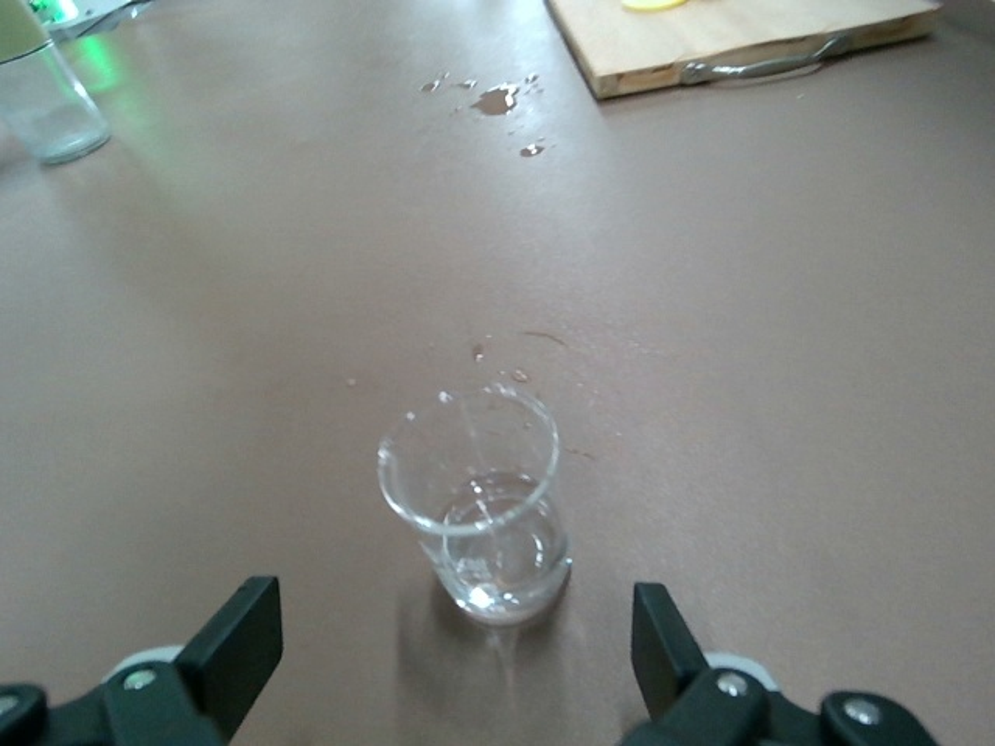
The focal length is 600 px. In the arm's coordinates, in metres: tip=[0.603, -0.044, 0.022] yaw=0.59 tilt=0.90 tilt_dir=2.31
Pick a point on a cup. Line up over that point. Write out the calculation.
Cup: at (468, 462)
Going straight down, the gripper lands at: (481, 631)
Error right in the image ≈ -0.005 m
Error up in the image ≈ 0.064 m
Image right, in the arm's axes = (cos(yaw), sin(yaw)) = (cos(0.59), sin(0.59)) = (0.831, 0.556)
Image up, in the arm's axes = (-sin(yaw), cos(yaw)) = (-0.556, 0.831)
Move = error right × image right + error up × image up = -0.005 × (0.831, 0.556) + 0.064 × (-0.556, 0.831) = (-0.040, 0.050) m
New position = tip + move = (0.603, -0.044) + (-0.040, 0.050) = (0.563, 0.006) m
Length of the move = √((-0.040)² + 0.050²) = 0.064 m
Already lined up (within 0.02 m)? 0.064 ≥ 0.02, so no
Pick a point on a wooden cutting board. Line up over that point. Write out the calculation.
Wooden cutting board: at (627, 50)
Going straight down, the gripper lands at: (481, 631)
Error right in the image ≈ 0.110 m
Error up in the image ≈ 0.415 m
Image right, in the arm's axes = (cos(yaw), sin(yaw)) = (cos(0.59), sin(0.59)) = (0.831, 0.556)
Image up, in the arm's axes = (-sin(yaw), cos(yaw)) = (-0.556, 0.831)
Move = error right × image right + error up × image up = 0.110 × (0.831, 0.556) + 0.415 × (-0.556, 0.831) = (-0.139, 0.406) m
New position = tip + move = (0.603, -0.044) + (-0.139, 0.406) = (0.464, 0.362) m
Length of the move = √((-0.139)² + 0.406²) = 0.429 m
Already lined up (within 0.02 m)? 0.429 ≥ 0.02, so no
